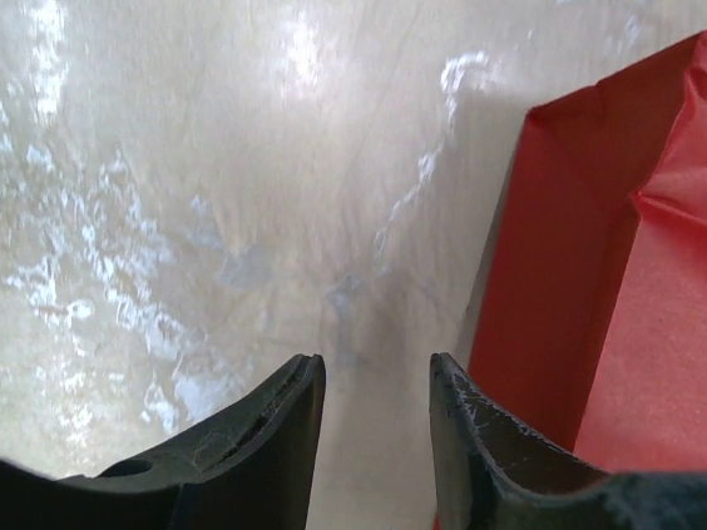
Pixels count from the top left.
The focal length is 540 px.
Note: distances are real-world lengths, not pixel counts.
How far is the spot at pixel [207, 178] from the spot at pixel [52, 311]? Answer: roughly 6.7 centimeters
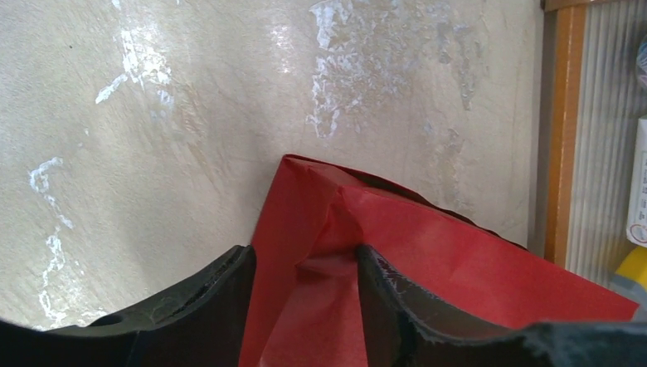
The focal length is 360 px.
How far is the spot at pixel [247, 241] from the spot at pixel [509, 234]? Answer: roughly 21.2 centimeters
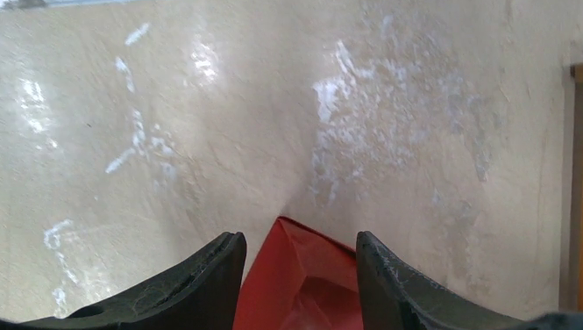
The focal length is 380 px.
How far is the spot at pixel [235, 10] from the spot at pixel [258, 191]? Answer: roughly 9.6 centimeters
